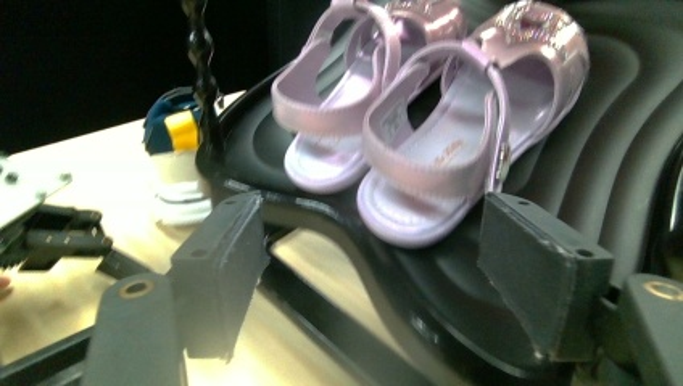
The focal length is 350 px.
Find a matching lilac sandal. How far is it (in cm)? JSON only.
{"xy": [517, 49], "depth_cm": 18.3}
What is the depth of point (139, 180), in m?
0.388
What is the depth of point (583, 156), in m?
0.192
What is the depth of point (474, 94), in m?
0.203
